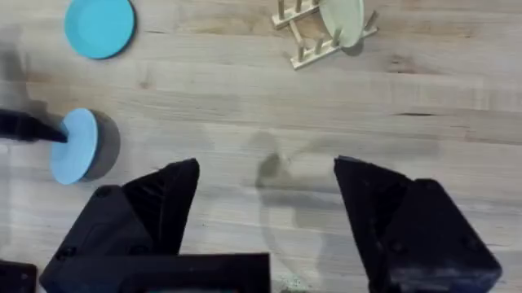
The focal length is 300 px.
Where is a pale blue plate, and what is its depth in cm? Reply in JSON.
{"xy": [99, 19], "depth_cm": 46.9}
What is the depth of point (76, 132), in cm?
45.9
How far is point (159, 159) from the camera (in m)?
0.454
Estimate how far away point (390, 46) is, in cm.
42.7
